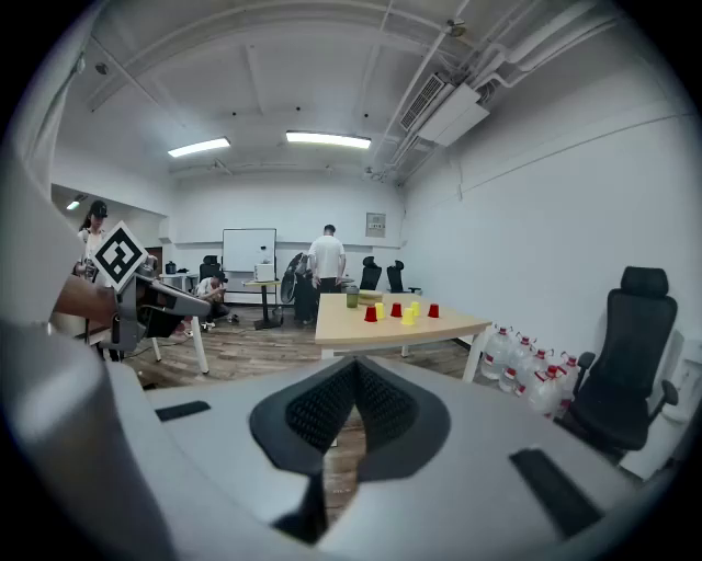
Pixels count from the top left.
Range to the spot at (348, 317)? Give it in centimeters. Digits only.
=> 91
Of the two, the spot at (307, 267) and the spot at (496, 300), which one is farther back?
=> spot at (307, 267)
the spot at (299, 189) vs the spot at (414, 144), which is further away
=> spot at (299, 189)
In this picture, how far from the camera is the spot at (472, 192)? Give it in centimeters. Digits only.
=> 176
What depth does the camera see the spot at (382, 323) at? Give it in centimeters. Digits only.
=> 82
